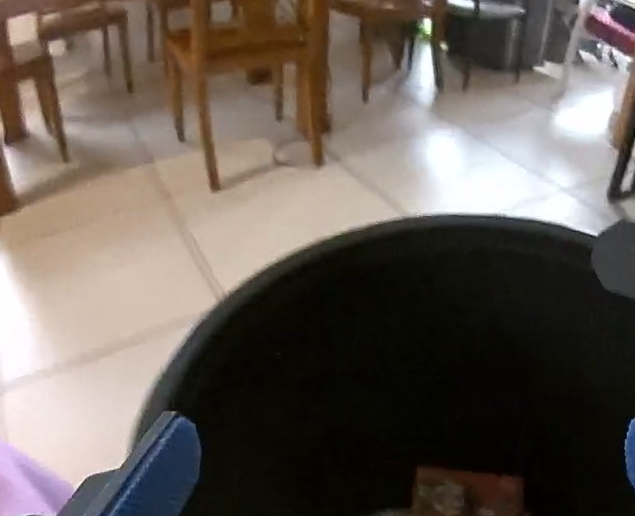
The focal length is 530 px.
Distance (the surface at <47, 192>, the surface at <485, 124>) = 177 cm
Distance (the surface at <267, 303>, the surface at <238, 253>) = 120 cm
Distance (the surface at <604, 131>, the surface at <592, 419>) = 230 cm
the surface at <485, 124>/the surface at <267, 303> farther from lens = the surface at <485, 124>
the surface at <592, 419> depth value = 28 cm
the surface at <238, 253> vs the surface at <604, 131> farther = the surface at <604, 131>
